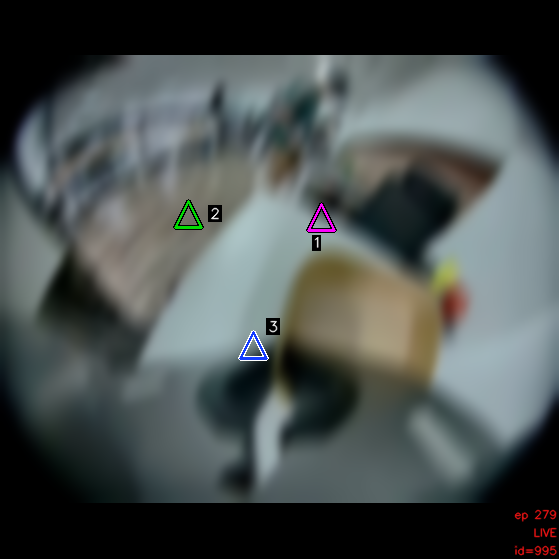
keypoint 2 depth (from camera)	46 inches
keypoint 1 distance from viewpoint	12 inches
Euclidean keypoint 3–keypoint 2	62 inches
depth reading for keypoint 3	5 inches
